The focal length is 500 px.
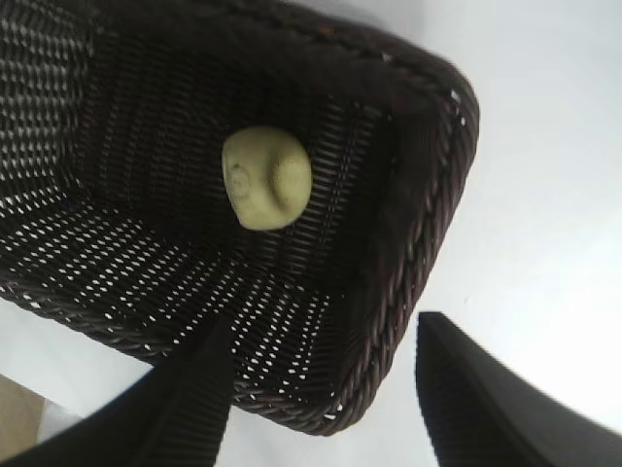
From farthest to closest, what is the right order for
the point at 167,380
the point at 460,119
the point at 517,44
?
the point at 517,44 → the point at 460,119 → the point at 167,380

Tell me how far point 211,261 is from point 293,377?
0.363 ft

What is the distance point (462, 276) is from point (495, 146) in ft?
0.278

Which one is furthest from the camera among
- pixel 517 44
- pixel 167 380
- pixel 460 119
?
pixel 517 44

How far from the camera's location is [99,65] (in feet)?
1.132

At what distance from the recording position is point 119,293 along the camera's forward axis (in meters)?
0.288

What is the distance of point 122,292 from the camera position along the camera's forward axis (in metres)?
0.290

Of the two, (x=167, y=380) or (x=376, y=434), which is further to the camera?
(x=376, y=434)

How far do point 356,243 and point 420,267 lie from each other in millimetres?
105

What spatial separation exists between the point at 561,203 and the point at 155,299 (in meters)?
0.251

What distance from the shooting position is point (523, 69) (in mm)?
303

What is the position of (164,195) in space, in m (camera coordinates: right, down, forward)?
(-0.104, -0.019, 0.349)

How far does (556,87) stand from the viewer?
301 millimetres

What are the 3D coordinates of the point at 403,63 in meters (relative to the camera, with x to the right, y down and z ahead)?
(0.037, -0.065, 0.206)

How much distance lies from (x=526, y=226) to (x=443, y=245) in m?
0.051

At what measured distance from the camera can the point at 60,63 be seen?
32.9cm

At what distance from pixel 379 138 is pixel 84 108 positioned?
0.680 feet

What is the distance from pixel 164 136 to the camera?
0.343 m

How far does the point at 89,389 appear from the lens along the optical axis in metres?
0.391

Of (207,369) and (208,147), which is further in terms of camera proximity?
(208,147)

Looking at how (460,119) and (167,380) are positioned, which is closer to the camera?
(167,380)

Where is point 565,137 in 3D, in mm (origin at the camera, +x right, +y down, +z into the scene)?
(151, -51, 303)

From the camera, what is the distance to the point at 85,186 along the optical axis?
1.183ft
